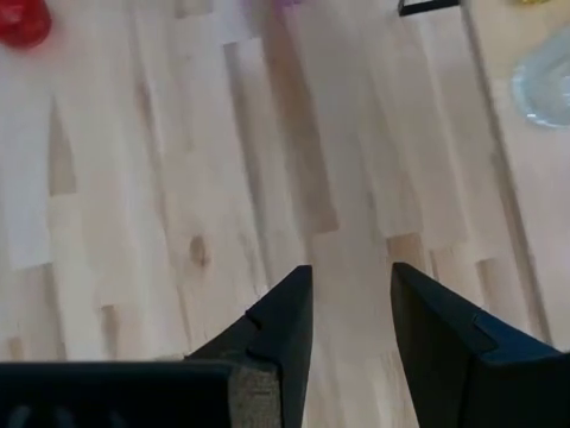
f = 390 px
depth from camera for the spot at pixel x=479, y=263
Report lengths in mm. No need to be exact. 396 mm.
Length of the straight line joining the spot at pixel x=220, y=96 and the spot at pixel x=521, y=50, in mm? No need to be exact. 296 mm.
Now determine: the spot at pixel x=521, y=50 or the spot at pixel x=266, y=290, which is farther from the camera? The spot at pixel x=266, y=290.
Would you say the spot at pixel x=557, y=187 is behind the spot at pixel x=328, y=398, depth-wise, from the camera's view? Nope.
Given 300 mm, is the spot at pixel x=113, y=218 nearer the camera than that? Nope.
